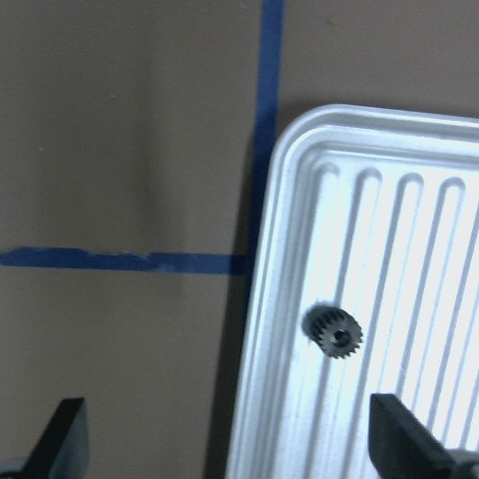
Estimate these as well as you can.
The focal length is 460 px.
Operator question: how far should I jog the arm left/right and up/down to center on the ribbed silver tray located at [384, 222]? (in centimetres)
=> 7.8 right, 5.9 up
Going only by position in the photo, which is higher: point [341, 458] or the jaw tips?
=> the jaw tips
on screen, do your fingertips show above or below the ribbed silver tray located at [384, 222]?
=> below
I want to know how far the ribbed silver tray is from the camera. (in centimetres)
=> 21.6
